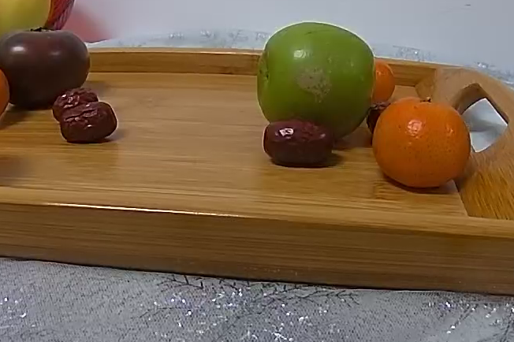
Q: Is the dark red date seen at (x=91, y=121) neither right of the centre nor in the exact middle of the photo?
A: yes
Q: Which would survive longer if the image were gradually cropped from the right: the dark red date or the dark purple fruit seen at (x=293, y=143)?
A: the dark red date
Q: Moving sideways at a steady speed, the wooden tray seen at (x=402, y=239) would exit the picture quickest by heading which way, right or left?
A: right
